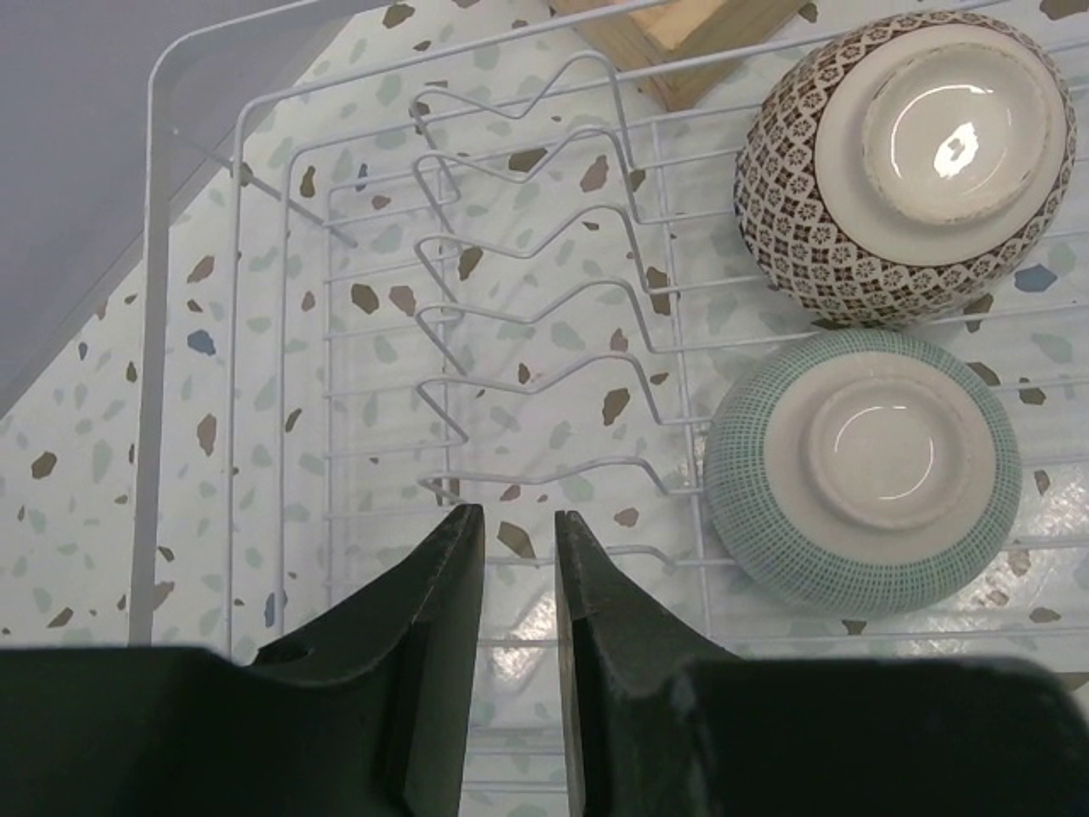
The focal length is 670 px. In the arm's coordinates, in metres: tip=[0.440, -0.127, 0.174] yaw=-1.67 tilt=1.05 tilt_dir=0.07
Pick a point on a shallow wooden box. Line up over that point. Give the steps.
Shallow wooden box: at (683, 29)
Going straight down, the gripper lands at: (630, 532)
Error right in the image ~ 0.035 m
Error up in the image ~ 0.207 m
Image right, in the arm's axes = (cos(yaw), sin(yaw)) = (cos(-1.67), sin(-1.67)) = (-0.099, -0.995)
Image up, in the arm's axes = (-sin(yaw), cos(yaw)) = (0.995, -0.099)
Move = error right * image right + error up * image up = 0.035 * (-0.099, -0.995) + 0.207 * (0.995, -0.099) = (0.202, -0.055) m
Goal = tip + move = (0.440, -0.127) + (0.202, -0.055) = (0.642, -0.182) m
Length of the move = sqrt(0.202**2 + (-0.055)**2) = 0.209 m
Lined up already (within 0.02 m)? 0.209 >= 0.02, so no
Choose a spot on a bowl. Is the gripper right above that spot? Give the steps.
Bowl: at (906, 162)
Going straight down, the gripper lands at: (630, 532)
Error right in the image ~ 0.103 m
Error up in the image ~ 0.112 m
Image right, in the arm's axes = (cos(yaw), sin(yaw)) = (cos(-1.67), sin(-1.67)) = (-0.099, -0.995)
Image up, in the arm's axes = (-sin(yaw), cos(yaw)) = (0.995, -0.099)
Move = error right * image right + error up * image up = 0.103 * (-0.099, -0.995) + 0.112 * (0.995, -0.099) = (0.101, -0.114) m
Goal = tip + move = (0.440, -0.127) + (0.101, -0.114) = (0.541, -0.241) m
Length of the move = sqrt(0.101**2 + (-0.114)**2) = 0.152 m
Lined up (within 0.02 m)? 0.152 >= 0.02, so no
